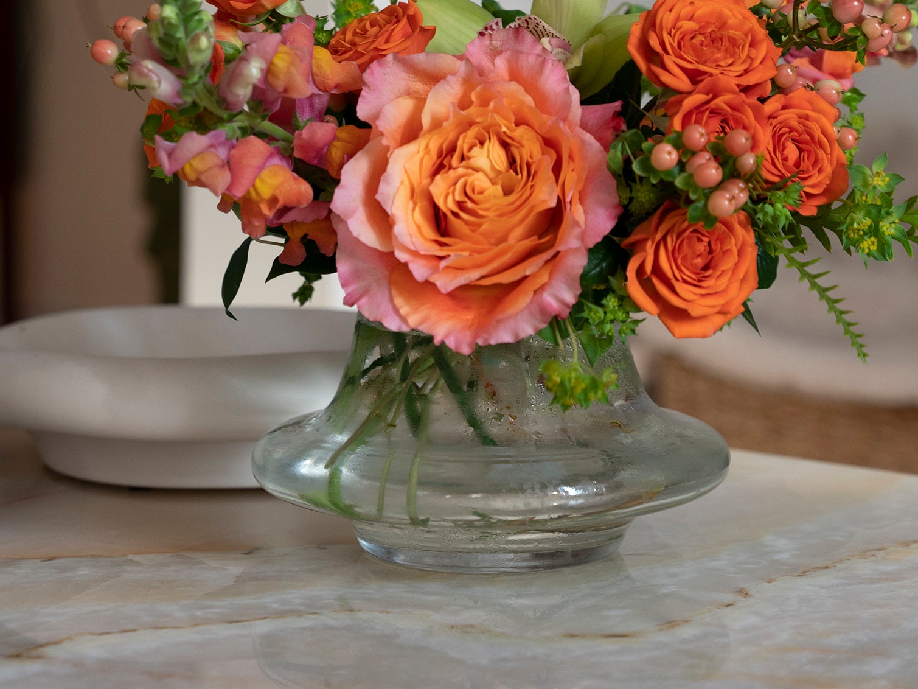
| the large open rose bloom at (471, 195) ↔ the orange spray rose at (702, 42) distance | 3.8 in. |
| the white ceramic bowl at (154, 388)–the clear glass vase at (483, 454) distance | 7.0 in. |
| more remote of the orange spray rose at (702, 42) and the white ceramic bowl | The white ceramic bowl. |
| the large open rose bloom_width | 3.7 in. |
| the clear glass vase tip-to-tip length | 6.6 in. |
